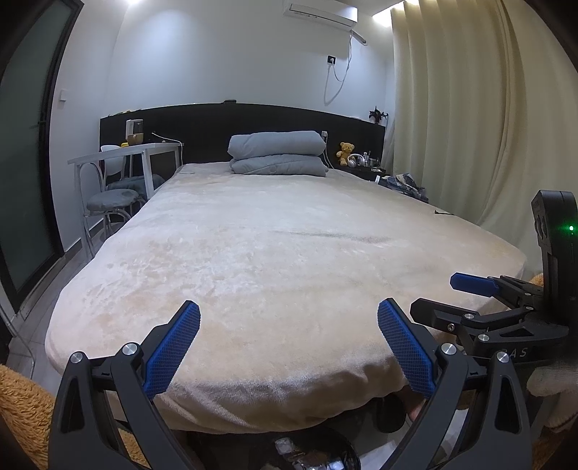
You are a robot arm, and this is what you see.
The picture puts the spot at pixel [387, 196] at a depth of 1.14m.
In this image, the depth of the spot at pixel [297, 209] is roughly 0.71m.
The estimated depth of the spot at pixel [404, 166] from the camera is 1.91m.
Between the spot at pixel [393, 63] and the spot at pixel [143, 314], the object deeper in the scene is the spot at pixel [393, 63].
